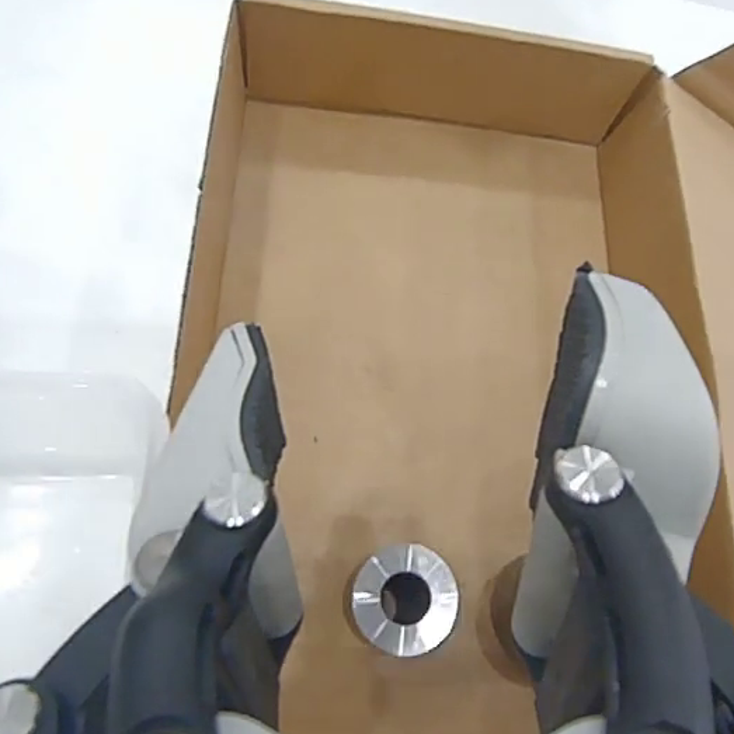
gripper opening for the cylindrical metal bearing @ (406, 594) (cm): 4.2
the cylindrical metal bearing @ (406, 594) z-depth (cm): 26.4
